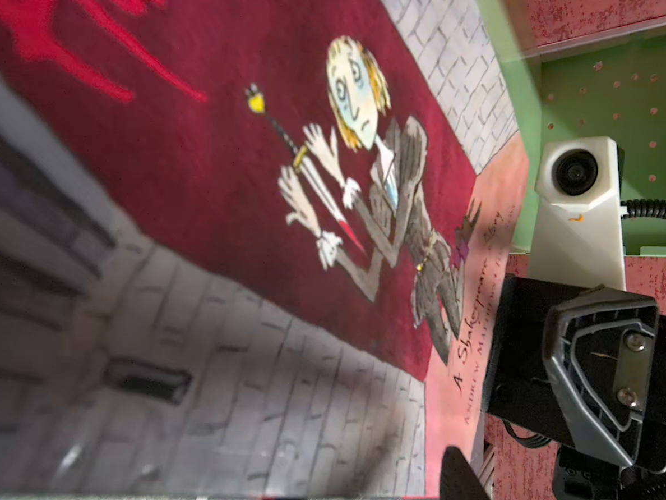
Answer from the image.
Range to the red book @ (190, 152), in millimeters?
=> ~57 millimeters
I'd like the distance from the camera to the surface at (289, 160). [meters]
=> ~0.072 meters
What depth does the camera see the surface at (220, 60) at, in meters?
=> ~0.061 meters
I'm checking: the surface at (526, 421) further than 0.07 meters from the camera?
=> yes
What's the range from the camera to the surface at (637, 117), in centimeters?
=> ~33.3 centimeters
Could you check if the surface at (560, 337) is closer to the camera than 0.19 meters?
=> yes
